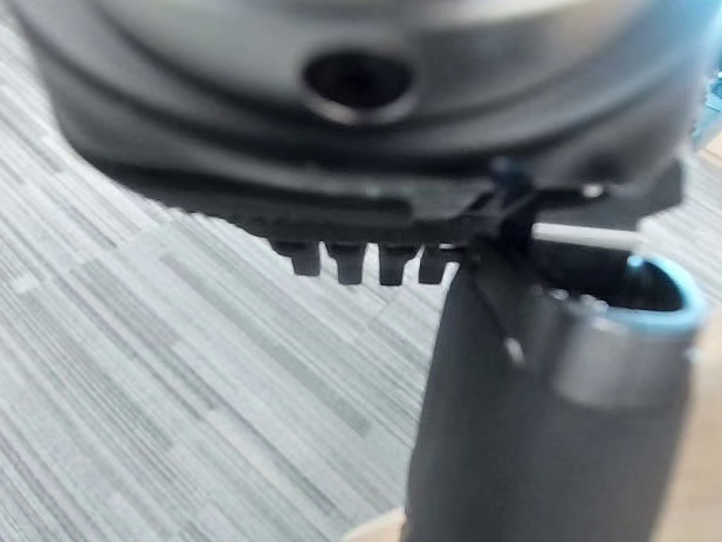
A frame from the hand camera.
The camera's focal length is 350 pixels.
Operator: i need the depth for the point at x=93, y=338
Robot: 57.7 cm
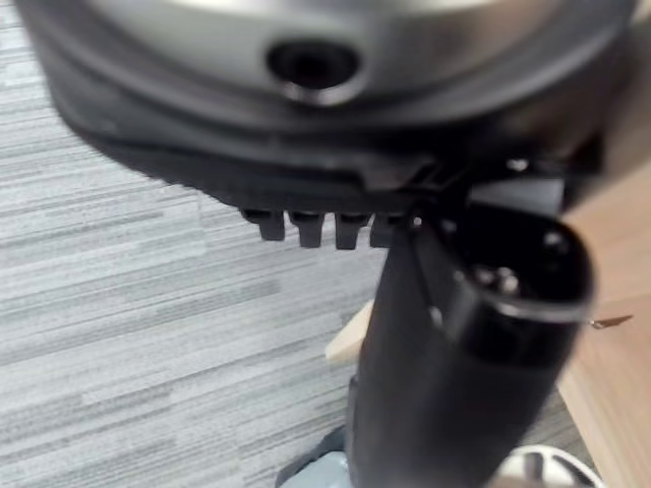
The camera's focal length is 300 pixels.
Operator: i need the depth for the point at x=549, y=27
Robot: 3.7 cm
